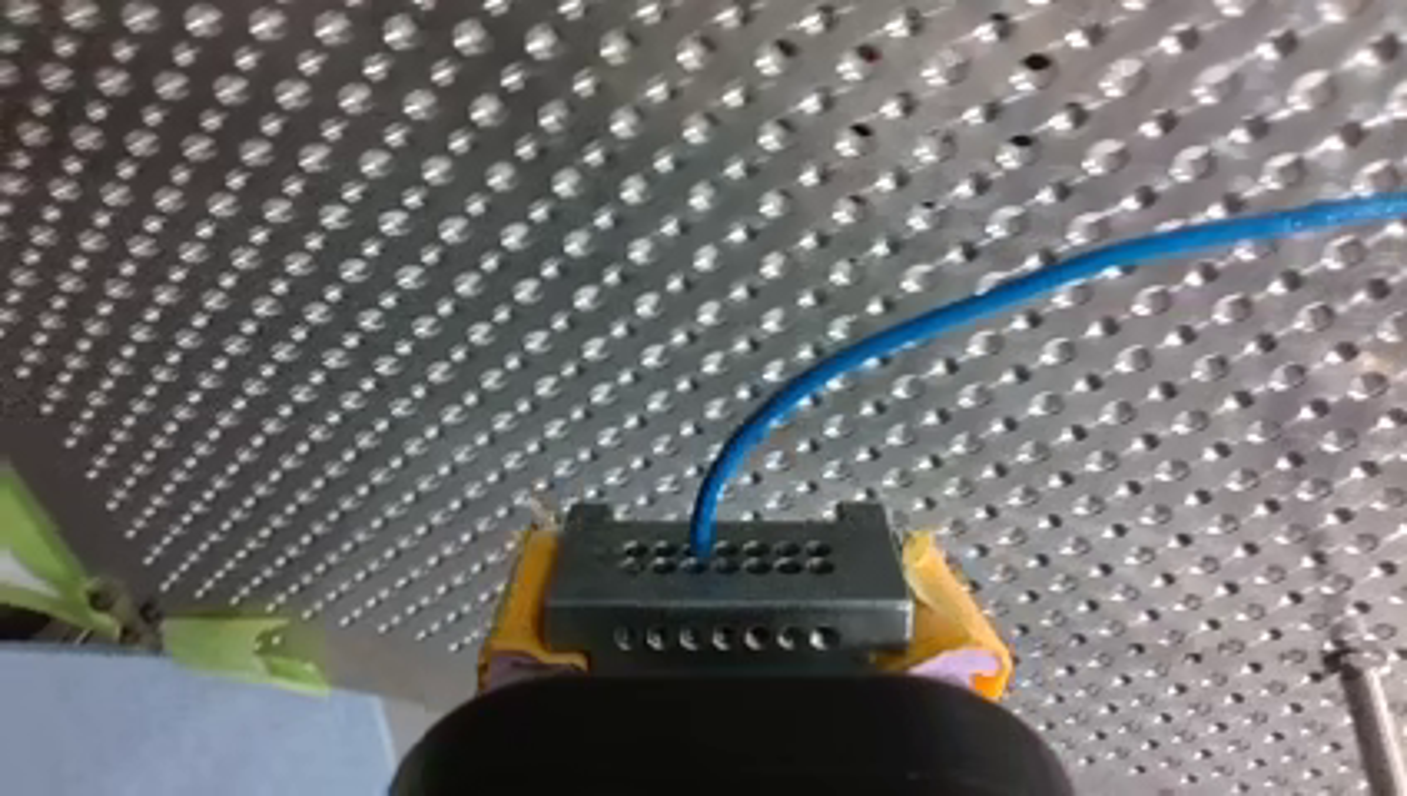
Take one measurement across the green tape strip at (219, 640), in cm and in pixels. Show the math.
True size ≈ 8.1 cm
Edges: (165, 631), (312, 658)
Size in the image = √((312 - 165)² + (658 - 631)²) = 149 px
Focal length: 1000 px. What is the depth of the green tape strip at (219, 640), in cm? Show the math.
Distance = focal length × true size / size in the image = 1000 × 8.1 / 149 = 54.4 cm
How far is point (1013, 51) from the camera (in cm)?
23.1
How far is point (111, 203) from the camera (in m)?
0.333
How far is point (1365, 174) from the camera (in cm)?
23.1
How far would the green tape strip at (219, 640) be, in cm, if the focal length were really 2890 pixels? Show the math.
Distance = focal length × true size / size in the image = 2890 × 8.1 / 149 = 157.1 cm
